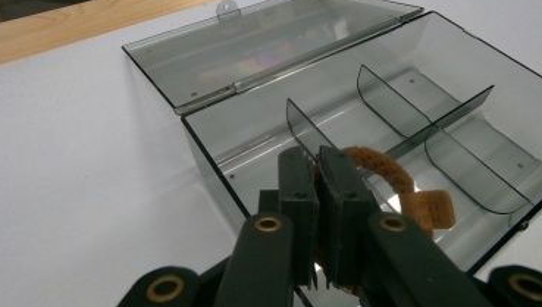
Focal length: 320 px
is the camera less than 60 millimeters away from the surface at (110, 269)
(Y/N)
Answer:
N
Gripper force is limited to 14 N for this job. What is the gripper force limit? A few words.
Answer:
14 N
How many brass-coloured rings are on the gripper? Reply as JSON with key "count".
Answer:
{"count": 4}
Could you estimate how far the spot at (432, 209) is from the camera (millimeters)? Digits only.
Answer:
94
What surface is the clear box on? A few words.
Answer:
A white tabletop
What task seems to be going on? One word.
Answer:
Placing
